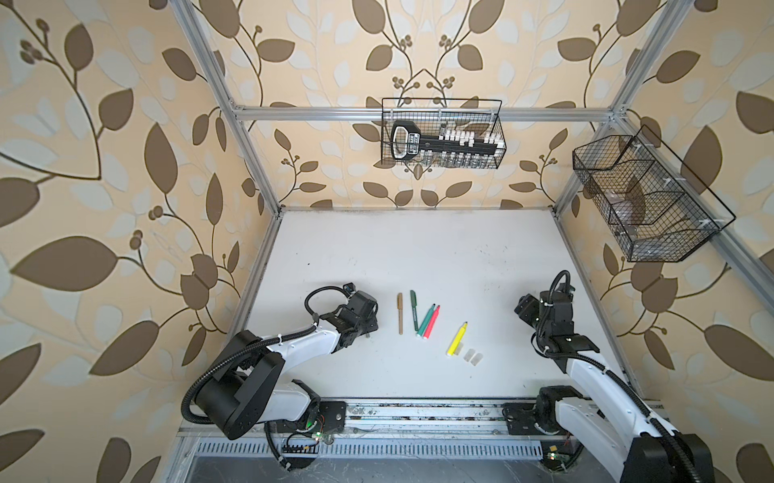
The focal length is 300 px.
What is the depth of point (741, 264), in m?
0.565
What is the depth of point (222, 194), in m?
0.921
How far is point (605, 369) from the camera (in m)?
0.527
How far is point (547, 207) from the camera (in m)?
1.254
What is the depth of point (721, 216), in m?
0.630
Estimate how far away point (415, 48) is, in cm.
80.3
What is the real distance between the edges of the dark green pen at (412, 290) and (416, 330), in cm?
12.8
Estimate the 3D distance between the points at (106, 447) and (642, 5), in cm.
152.5
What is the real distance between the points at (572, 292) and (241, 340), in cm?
73.7
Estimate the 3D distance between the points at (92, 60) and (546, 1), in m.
0.972
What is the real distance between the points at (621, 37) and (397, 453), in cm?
120.6
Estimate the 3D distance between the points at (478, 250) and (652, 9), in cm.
78.7
